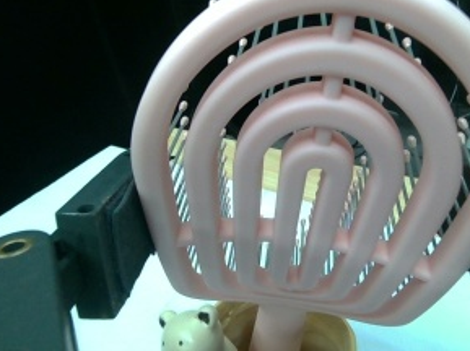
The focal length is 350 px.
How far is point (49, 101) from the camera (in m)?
1.08
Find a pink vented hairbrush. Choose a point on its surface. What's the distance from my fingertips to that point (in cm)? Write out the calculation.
Where the fingertips would meet: pixel (297, 176), depth: about 11.2 cm
Pink vented hairbrush: pixel (304, 70), depth: about 6.5 cm
Forward = object depth - fingertip depth = 6.5 - 11.2 = -4.7 cm
Right of the fingertips: about -0.2 cm
Down from the fingertips: about -2.2 cm
Distance = sqrt(forward^2 + right^2 + down^2) = sqrt((-4.7)^2 + (-0.2)^2 + (-2.2)^2) = 5.2 cm
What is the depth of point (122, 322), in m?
0.27
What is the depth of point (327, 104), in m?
0.07
